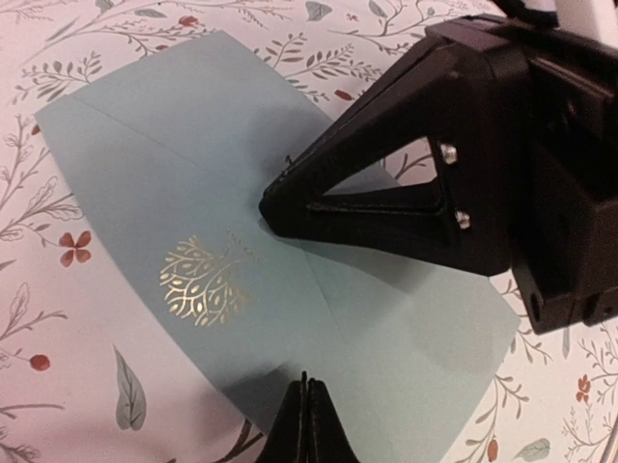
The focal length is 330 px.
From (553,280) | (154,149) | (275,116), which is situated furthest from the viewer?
(275,116)

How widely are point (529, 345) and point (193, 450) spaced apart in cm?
15.3

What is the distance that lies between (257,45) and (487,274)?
15.8 cm

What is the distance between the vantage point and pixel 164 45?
5.71 inches

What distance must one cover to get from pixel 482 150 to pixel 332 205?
5.5 cm

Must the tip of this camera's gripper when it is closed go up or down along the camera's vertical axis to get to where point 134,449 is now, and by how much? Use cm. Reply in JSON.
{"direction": "down", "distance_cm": 1.7}

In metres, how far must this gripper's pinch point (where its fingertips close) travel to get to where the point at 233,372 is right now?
0.024

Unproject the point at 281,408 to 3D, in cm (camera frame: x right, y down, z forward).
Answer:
(-0.6, 4.7, 7.6)

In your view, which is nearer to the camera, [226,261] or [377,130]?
[377,130]

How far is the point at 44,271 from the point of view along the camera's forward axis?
8.9 cm

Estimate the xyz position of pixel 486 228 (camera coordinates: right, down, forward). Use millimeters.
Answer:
(48, 0, 79)

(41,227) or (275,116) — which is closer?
(41,227)

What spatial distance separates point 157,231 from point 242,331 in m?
0.045

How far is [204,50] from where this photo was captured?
5.90 inches

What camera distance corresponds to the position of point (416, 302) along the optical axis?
4.83 inches

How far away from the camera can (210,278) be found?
0.348ft

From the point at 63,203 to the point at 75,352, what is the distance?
55 mm

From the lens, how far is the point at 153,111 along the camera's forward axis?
12.7 centimetres

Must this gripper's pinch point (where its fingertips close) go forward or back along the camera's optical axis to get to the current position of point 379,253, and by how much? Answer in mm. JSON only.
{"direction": "forward", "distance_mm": 33}

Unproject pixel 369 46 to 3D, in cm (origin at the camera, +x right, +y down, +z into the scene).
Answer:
(4.1, -11.7, 19.0)

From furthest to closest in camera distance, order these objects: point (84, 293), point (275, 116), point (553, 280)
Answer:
point (275, 116) > point (84, 293) > point (553, 280)

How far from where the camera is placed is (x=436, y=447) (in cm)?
10.0

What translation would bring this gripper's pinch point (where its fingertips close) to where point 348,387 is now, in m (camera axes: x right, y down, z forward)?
(0.014, 0.003, 0.009)

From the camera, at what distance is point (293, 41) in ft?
0.559

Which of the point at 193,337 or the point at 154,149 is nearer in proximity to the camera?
the point at 193,337

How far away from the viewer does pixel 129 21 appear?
5.82 inches
